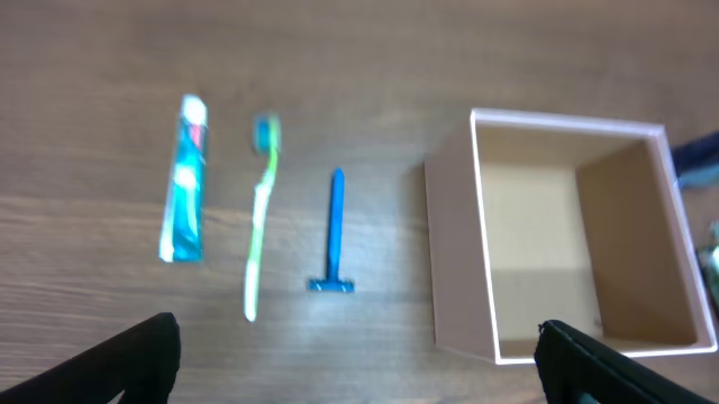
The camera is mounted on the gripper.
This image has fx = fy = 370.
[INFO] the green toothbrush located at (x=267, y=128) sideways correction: 91 mm left
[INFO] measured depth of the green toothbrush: 359 mm
